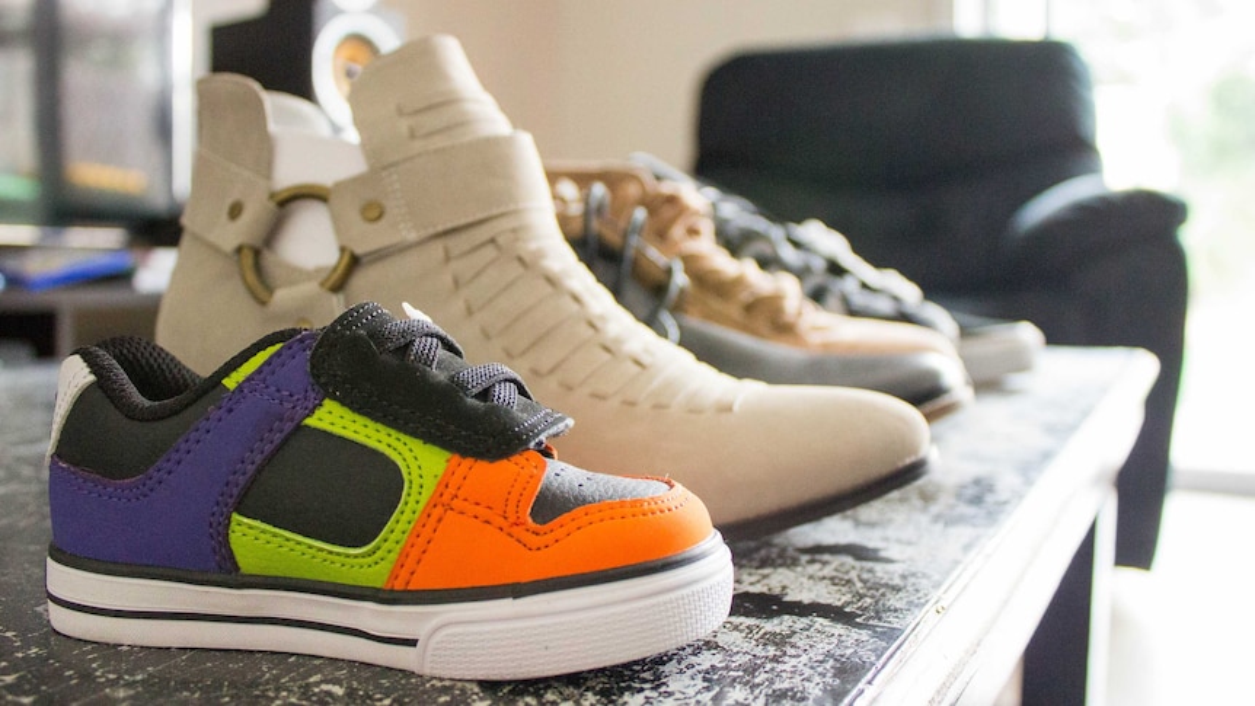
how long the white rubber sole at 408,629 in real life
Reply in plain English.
Tip to tip, the white rubber sole at 408,629 measures about 15.6 centimeters.
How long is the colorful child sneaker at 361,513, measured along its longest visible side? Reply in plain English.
The estimate for the length of the colorful child sneaker at 361,513 is 16.4 centimeters.
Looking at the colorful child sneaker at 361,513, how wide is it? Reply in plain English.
Measured across, the colorful child sneaker at 361,513 comes to 8.2 centimeters.
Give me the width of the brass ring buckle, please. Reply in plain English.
The estimated width of the brass ring buckle is 4.1 centimeters.
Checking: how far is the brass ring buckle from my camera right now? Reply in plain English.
The camera sees the brass ring buckle at a depth of 42.3 centimeters.
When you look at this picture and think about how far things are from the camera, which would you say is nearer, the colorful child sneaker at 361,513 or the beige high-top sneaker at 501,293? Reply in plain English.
Of the colorful child sneaker at 361,513 and the beige high-top sneaker at 501,293, the shallower in depth is the colorful child sneaker.
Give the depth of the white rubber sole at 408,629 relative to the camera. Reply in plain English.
Judging by eye, the white rubber sole at 408,629 is 32.0 centimeters from the camera.
